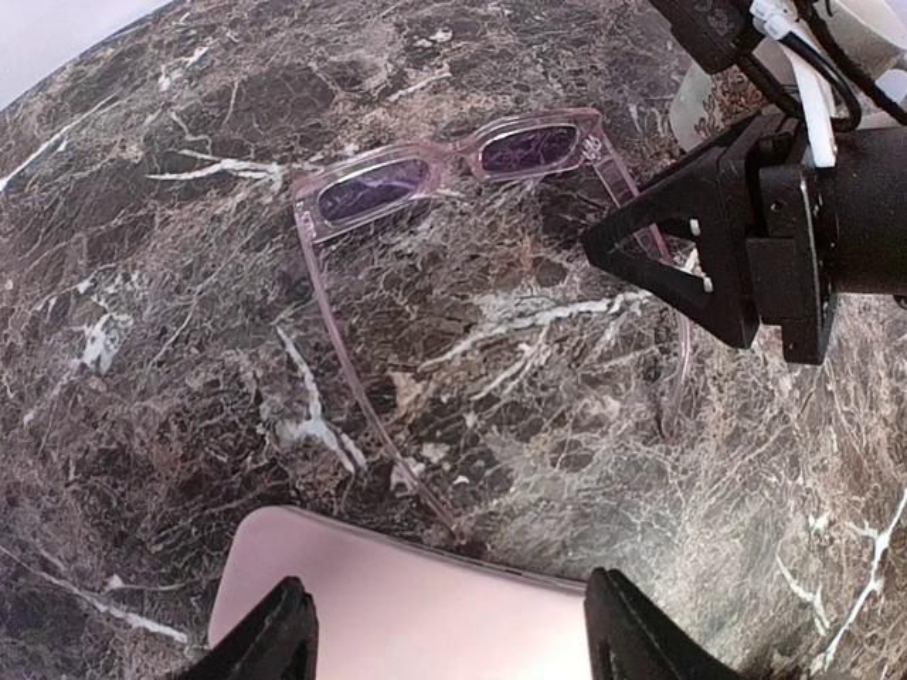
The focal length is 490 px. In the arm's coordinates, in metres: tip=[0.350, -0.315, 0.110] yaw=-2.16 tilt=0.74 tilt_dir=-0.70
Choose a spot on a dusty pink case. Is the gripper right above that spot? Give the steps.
Dusty pink case: pixel (407, 612)
Going straight down, the gripper lands at: (433, 560)
Gap right in the image ≈ -0.009 m
Gap up in the image ≈ -0.019 m
Image right, in the arm's axes = (cos(yaw), sin(yaw)) = (cos(-2.16), sin(-2.16)) = (-0.556, -0.831)
Image up, in the arm's axes = (-sin(yaw), cos(yaw)) = (0.831, -0.556)
Move = gap right * image right + gap up * image up = -0.009 * (-0.556, -0.831) + (-0.019) * (0.831, -0.556) = (-0.011, 0.018) m
New position = tip + move = (0.350, -0.315) + (-0.011, 0.018) = (0.339, -0.297) m
Distance to move = sqrt((-0.011)^2 + 0.018^2) = 0.021 m
Lined up (within 0.02 m)? 0.021 >= 0.02, so no
